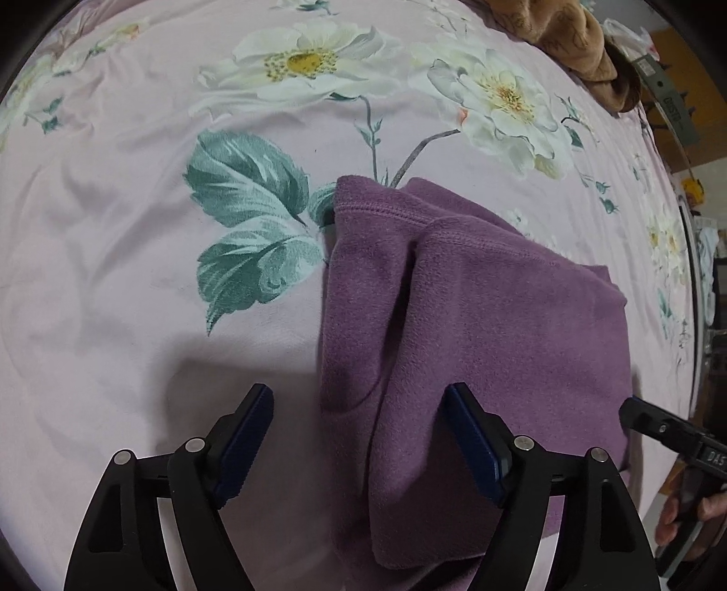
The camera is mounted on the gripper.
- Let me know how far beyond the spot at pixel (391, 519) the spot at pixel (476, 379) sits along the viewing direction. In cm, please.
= 2.1
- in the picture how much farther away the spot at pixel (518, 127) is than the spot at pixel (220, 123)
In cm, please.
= 7.7
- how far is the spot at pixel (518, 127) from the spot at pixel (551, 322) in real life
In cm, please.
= 20.2
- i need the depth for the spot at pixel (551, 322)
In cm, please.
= 11.8
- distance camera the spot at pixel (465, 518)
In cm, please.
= 8.9
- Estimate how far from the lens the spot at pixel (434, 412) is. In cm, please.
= 10.1
